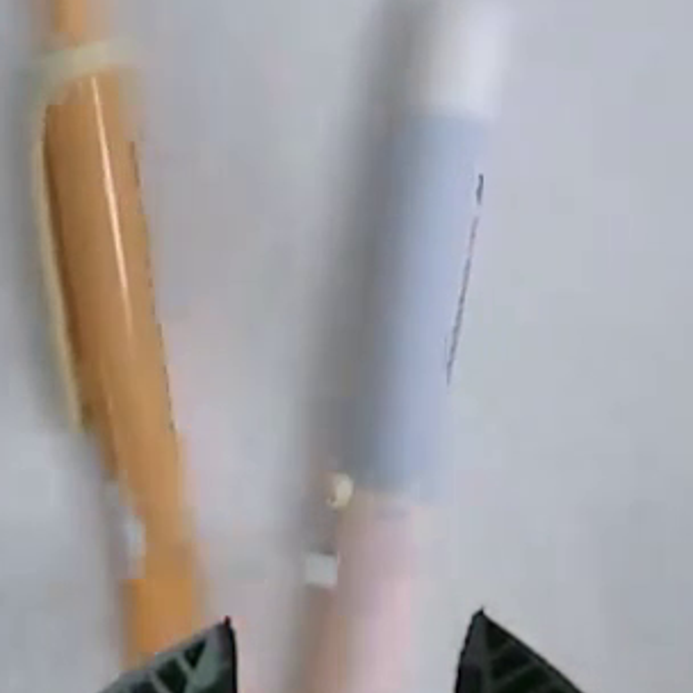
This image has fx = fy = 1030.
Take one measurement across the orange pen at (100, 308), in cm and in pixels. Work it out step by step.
Actual size ≈ 1.5 cm
Edges: (52, 316), (153, 301)
Size in the image = sqrt((153 - 52)^2 + (316 - 301)^2) = 102 px
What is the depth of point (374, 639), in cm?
16.2
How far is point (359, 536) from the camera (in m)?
0.159
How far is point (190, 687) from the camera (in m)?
0.116
